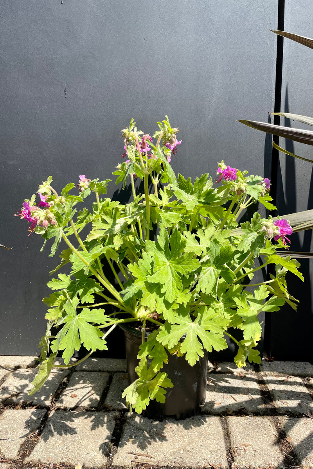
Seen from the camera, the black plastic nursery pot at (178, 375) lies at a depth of 92.3cm.
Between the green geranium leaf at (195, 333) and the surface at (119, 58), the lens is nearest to the green geranium leaf at (195, 333).
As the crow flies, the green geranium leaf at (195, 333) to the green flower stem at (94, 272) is 22.5cm.
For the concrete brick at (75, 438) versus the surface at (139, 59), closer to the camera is the concrete brick at (75, 438).
